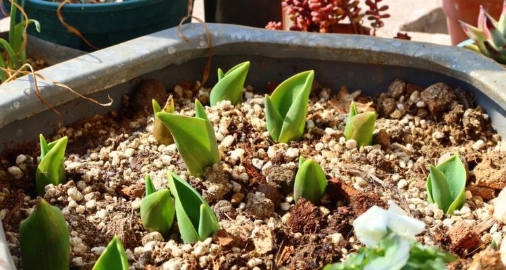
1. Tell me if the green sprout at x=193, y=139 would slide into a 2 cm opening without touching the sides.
No
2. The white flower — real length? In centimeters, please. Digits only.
4.6
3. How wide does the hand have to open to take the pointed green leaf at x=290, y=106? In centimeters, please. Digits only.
4.1
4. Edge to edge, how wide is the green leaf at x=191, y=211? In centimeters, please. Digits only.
2.7
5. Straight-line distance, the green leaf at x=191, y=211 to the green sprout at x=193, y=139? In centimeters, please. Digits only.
8.3
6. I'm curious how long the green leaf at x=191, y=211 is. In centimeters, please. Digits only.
6.1
